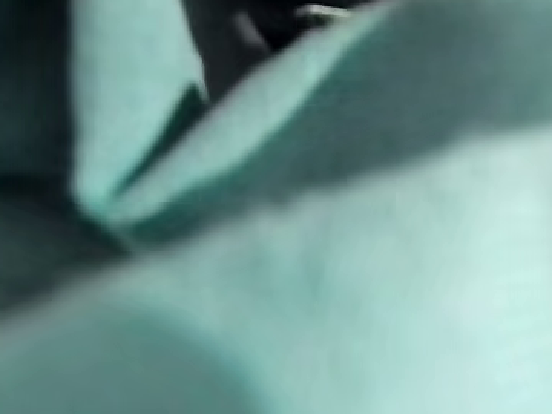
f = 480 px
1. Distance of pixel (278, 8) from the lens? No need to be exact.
Looks like 9 centimetres.
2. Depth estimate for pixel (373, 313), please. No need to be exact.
The camera is 5 centimetres from pixel (373, 313).
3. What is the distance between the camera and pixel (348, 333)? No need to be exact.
It's about 4 centimetres away.
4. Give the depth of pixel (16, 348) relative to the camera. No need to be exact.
I'd say 5 centimetres.
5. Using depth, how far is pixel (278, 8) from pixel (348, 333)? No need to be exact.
About 7 centimetres, straight-line.
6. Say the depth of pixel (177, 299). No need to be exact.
The depth is 5 centimetres.
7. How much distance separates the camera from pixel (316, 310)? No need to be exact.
It's 5 centimetres away.
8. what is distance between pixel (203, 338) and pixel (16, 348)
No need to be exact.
Roughly 2 centimetres.
